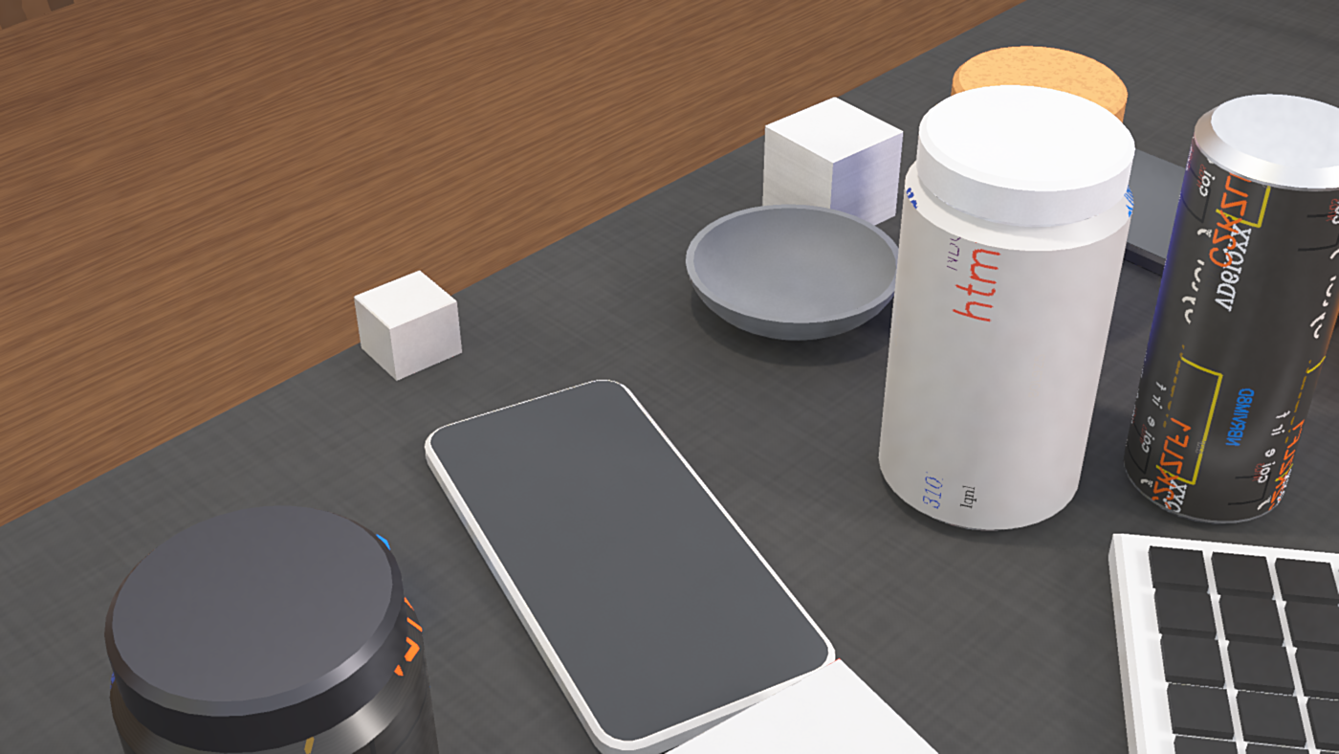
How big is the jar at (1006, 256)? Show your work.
Actual size ≈ 14.1 cm
Endpoints: (954, 526), (1039, 88)
Size in the image = √((1039 − 954)² + (526 − 88)²) = 446 px
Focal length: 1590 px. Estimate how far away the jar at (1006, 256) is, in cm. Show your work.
Distance from the camera = focal length × actual size / size in the image = 1590 × 14.1 / 446 = 50.3 cm
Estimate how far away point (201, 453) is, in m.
0.558
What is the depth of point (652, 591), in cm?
49.1
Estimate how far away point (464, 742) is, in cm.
45.5
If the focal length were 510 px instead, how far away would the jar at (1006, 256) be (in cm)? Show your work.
Distance from the camera = focal length × actual size / size in the image = 510 × 14.1 / 446 = 16.1 cm
